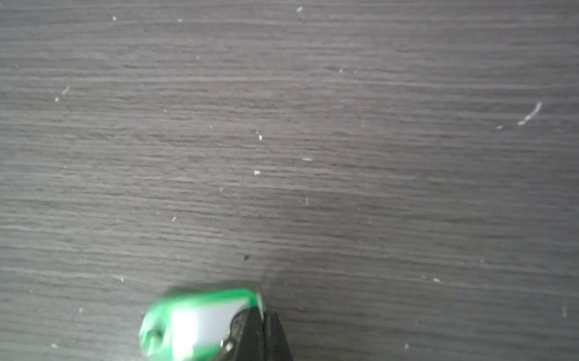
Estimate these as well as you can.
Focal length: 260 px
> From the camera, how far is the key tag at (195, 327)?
97 millimetres
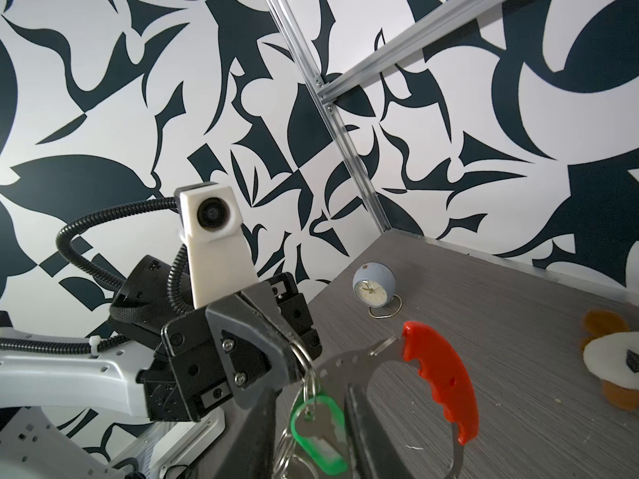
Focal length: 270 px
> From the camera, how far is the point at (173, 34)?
571 millimetres
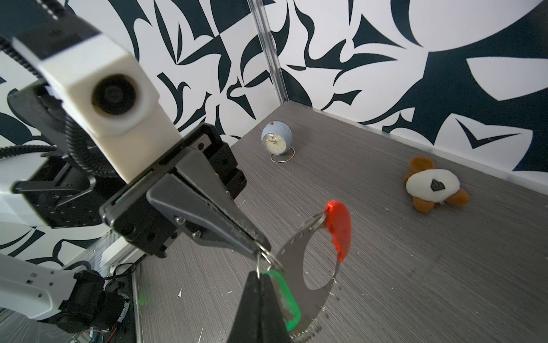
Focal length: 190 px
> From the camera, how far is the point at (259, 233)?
111 millimetres
